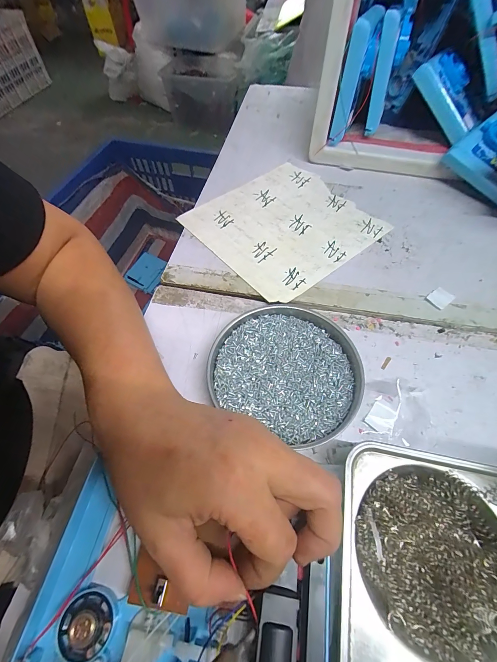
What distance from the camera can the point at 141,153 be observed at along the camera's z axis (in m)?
1.03

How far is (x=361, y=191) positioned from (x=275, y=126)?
0.804 ft

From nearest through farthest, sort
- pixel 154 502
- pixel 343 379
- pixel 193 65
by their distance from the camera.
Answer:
pixel 154 502 < pixel 343 379 < pixel 193 65

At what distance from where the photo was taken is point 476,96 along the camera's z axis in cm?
44.3

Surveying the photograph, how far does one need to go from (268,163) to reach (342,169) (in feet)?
0.40

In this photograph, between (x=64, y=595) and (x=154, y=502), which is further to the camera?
(x=64, y=595)

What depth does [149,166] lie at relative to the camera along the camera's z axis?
3.492ft

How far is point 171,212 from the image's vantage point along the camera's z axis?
112.8 centimetres

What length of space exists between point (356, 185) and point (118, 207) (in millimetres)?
1052

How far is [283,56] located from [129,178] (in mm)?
1055

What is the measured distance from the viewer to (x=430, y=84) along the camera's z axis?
1.429 feet

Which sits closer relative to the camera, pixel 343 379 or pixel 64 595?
pixel 64 595

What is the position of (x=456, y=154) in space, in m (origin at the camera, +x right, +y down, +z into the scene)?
(0.299, -0.254, 0.413)

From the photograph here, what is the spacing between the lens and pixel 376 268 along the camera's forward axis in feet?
1.13

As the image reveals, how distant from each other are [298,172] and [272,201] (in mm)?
82

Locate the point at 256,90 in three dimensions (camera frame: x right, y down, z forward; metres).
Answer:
(0.017, -0.516, 0.616)

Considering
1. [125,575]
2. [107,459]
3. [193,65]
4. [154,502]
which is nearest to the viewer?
[154,502]

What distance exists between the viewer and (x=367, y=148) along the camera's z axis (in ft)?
1.49

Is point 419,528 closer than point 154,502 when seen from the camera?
No

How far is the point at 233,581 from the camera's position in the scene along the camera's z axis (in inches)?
5.72

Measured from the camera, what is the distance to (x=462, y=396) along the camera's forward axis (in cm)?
26.7

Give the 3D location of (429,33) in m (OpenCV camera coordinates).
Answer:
(0.286, -0.471, 0.455)

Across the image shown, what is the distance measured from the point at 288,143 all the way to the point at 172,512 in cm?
57.6
